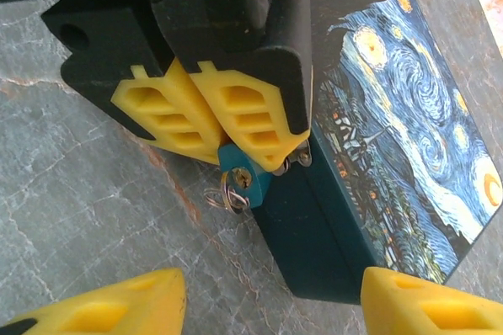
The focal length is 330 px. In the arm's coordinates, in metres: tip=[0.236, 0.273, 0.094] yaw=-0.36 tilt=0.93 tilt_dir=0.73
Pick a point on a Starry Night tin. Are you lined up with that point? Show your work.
Starry Night tin: at (396, 112)
Where the gripper would land if lowered vertically: (184, 279)
Gap right in the picture: about 0.073 m
Gap up in the picture: about 0.077 m
Picture right, in the arm's axes = (cos(yaw), sin(yaw)) = (cos(-0.36), sin(-0.36)) = (0.936, -0.352)
Picture up, in the arm's axes = (-sin(yaw), cos(yaw)) = (0.352, 0.936)
Move = gap right * picture right + gap up * picture up = 0.073 * (0.936, -0.352) + 0.077 * (0.352, 0.936) = (0.095, 0.046) m
Goal = tip + move = (0.236, 0.273) + (0.095, 0.046) = (0.331, 0.319) m
Distance to move = sqrt(0.095^2 + 0.046^2) = 0.106 m
Lined up (within 0.02 m)? 0.106 >= 0.02, so no
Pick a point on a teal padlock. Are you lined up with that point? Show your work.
Teal padlock: at (245, 181)
Where the gripper would land if lowered vertically: (184, 279)
Gap right in the picture: about -0.002 m
Gap up in the picture: about 0.033 m
Picture right, in the arm's axes = (cos(yaw), sin(yaw)) = (cos(-0.36), sin(-0.36)) = (0.936, -0.352)
Picture up, in the arm's axes = (-sin(yaw), cos(yaw)) = (0.352, 0.936)
Move = gap right * picture right + gap up * picture up = -0.002 * (0.936, -0.352) + 0.033 * (0.352, 0.936) = (0.010, 0.032) m
Goal = tip + move = (0.236, 0.273) + (0.010, 0.032) = (0.246, 0.305) m
Distance to move = sqrt(0.010^2 + 0.032^2) = 0.034 m
Lined up (within 0.02 m)? 0.034 >= 0.02, so no
